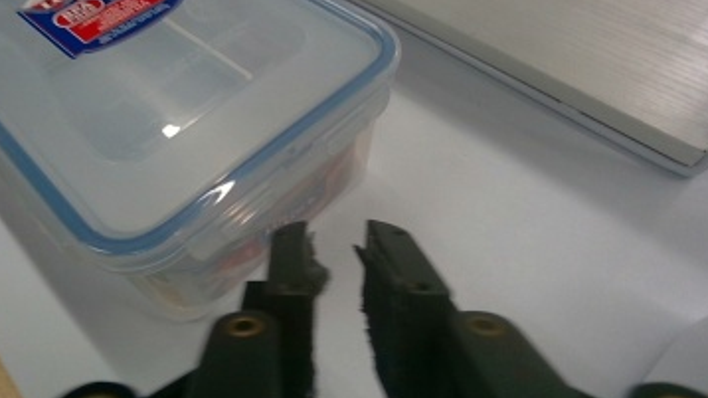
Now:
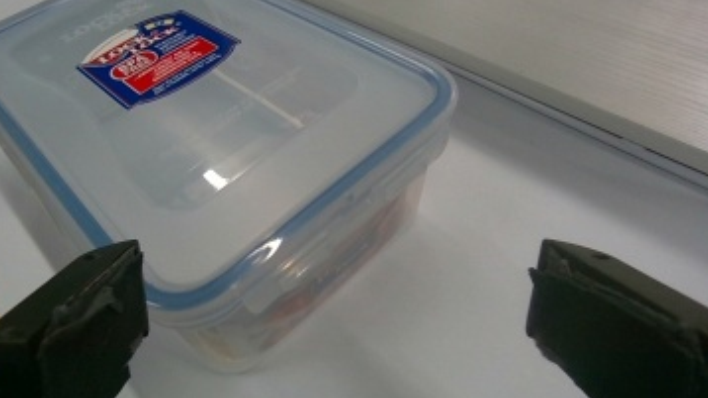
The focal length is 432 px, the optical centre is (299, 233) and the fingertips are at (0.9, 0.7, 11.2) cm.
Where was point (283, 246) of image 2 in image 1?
[225, 196]
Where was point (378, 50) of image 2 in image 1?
[327, 5]
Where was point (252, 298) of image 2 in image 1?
[196, 245]
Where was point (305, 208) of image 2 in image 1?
[248, 160]
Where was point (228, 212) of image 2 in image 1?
[173, 163]
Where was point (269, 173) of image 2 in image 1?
[217, 124]
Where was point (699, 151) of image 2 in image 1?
[625, 116]
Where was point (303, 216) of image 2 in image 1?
[246, 168]
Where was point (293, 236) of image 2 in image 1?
[235, 187]
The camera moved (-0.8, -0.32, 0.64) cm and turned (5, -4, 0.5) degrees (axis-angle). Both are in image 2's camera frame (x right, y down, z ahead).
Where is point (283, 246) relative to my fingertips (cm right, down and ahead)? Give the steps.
In image 1: (225, 196)
Lens distortion: small
Corrected for the turn = (225, 196) rotated by (-5, 4, -0.5) degrees = (256, 234)
Disparity in x = 256 − 283 = -27 px
Pixels from centre = 256 − 299 = -43 px
Depth = (focal length × move right − pixels from centre × move ahead) ÷ disparity = (432 × (-0.8) − (-43) × 0.64) ÷ (-27) = (-345.6 − (-27.52)) ÷ (-27) = -318.08 ÷ (-27) = 11.8 cm
Right of the camera = (x − centre x) × depth ÷ focal length = (283 − 299) × 11.8 ÷ 432 = -0.4 cm
Down from the camera = (y − centre y) × depth ÷ focal length = (246 − 233) × 11.8 ÷ 432 = 0.4 cm
From the fingertips = (right, down, depth) − fingertips = (-0.4, 0.4, 11.8) − (0.9, 0.7, 11.2) = (-1.3, -0.3, 0.6) cm
Between the fingers? maybe
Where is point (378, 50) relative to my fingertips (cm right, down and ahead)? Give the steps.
In image 1: (327, 5)
Lens distortion: small
Corrected for the turn = (327, 5) rotated by (-5, 4, -0.5) degrees = (354, 50)
Disparity in x = 354 − 378 = -24 px
Pixels from centre = 354 − 299 = 55 px
Depth = (focal length × move right − pixels from centre × move ahead) ÷ disparity = (432 × (-0.8) − 55 × 0.64) ÷ (-24) = (-345.6 − 35.2) ÷ (-24) = -380.8 ÷ (-24) = 15.9 cm
Right of the camera = (x − centre x) × depth ÷ focal length = (378 − 299) × 15.9 ÷ 432 = 2.9 cm
Down from the camera = (y − centre y) × depth ÷ focal length = (50 − 233) × 15.9 ÷ 432 = -6.7 cm
From the fingertips = (right, down, depth) − fingertips = (2.9, -6.7, 15.9) − (0.9, 0.7, 11.2) = (2.0, -7.4, 4.7) cm
Between the fingers? no
